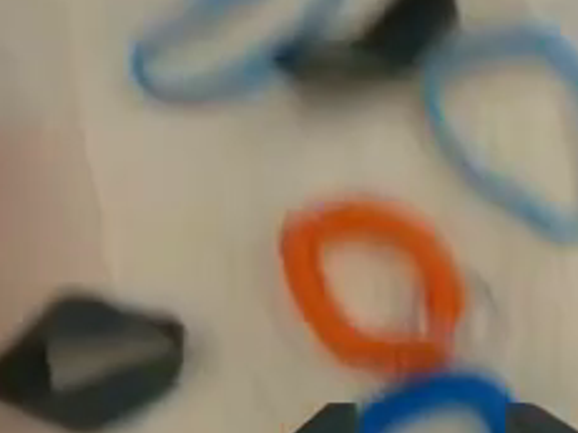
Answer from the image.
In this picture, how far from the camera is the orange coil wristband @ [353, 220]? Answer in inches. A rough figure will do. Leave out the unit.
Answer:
9
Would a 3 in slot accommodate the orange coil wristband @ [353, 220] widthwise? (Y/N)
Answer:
Y.
